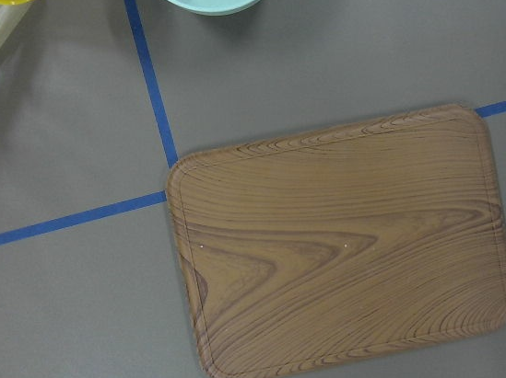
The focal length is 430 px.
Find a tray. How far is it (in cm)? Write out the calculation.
Pixel: (345, 244)
Edge pixels: (185, 275), (502, 214)
Size in the image = sqrt((502 - 185)**2 + (275 - 214)**2) = 323 px
True size ~ 29.8 cm
Distance from the camera = focal length * true size / size in the image = 430 * 29.8 / 323 = 39.7 cm
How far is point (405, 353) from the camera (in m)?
0.40
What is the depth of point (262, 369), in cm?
39.2
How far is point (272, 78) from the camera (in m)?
0.40
